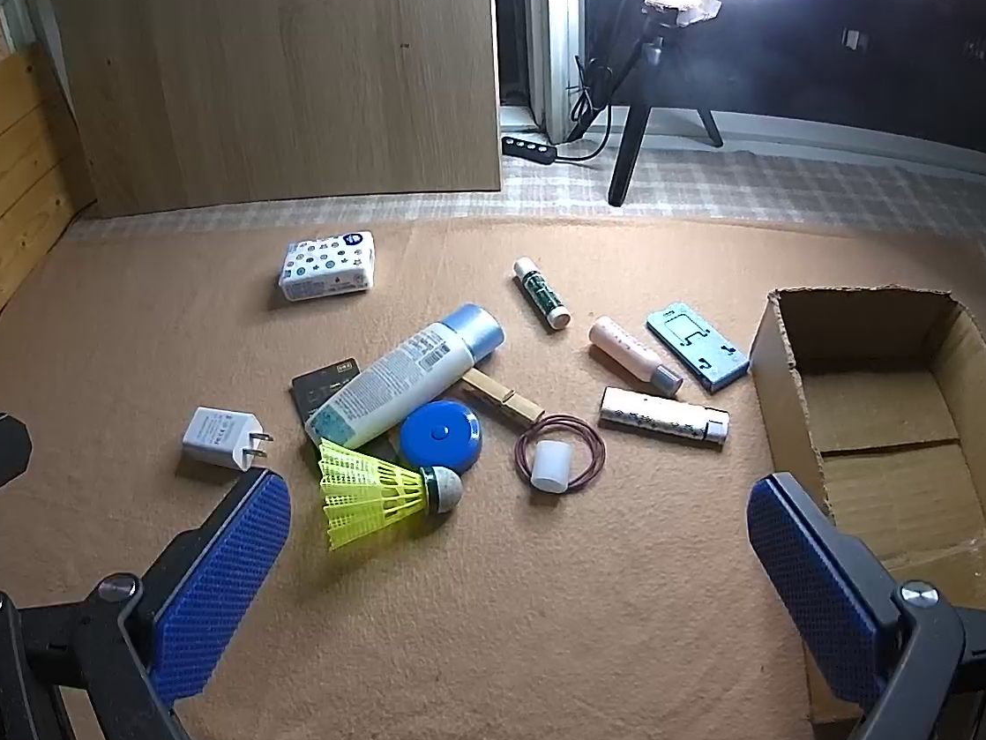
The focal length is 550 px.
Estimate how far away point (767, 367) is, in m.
0.314
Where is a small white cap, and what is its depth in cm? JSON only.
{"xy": [551, 466], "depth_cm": 29.9}
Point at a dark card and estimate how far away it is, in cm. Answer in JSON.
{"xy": [320, 389], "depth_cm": 35.8}
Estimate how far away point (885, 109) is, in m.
0.555
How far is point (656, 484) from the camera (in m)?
0.300
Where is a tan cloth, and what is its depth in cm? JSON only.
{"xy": [514, 676], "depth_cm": 22.7}
